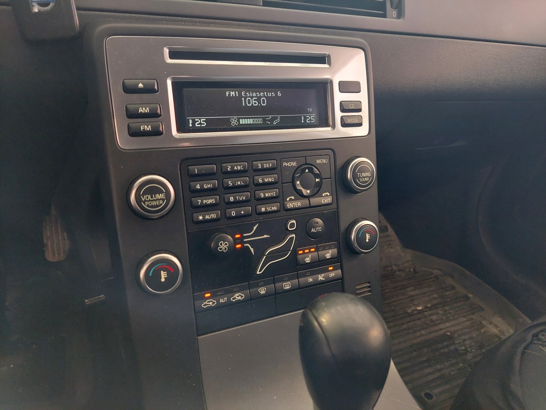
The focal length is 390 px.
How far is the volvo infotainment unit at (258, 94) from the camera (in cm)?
31.3
